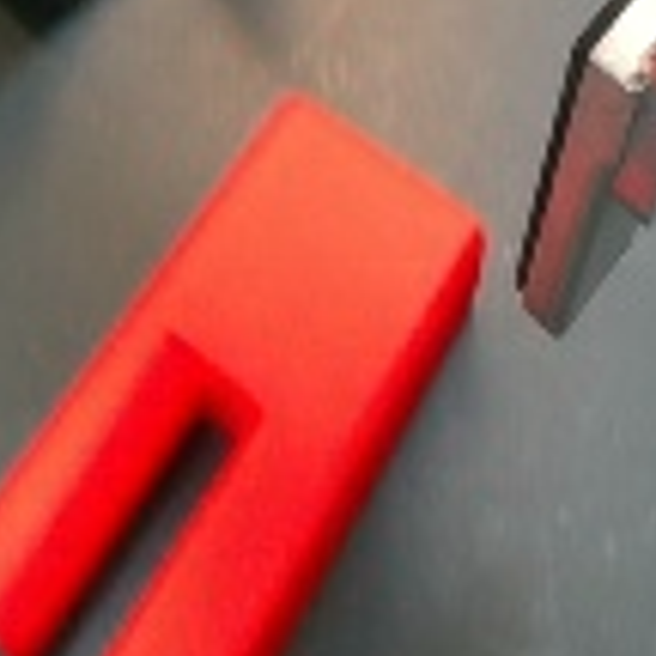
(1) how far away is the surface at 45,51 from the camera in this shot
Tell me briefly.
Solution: The estimated depth of the surface at 45,51 from the camera is 23.5 centimeters.
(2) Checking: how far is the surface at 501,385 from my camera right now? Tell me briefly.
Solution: Along the camera's viewing axis, the surface at 501,385 is 19.6 centimeters out.
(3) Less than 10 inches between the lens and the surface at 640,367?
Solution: yes
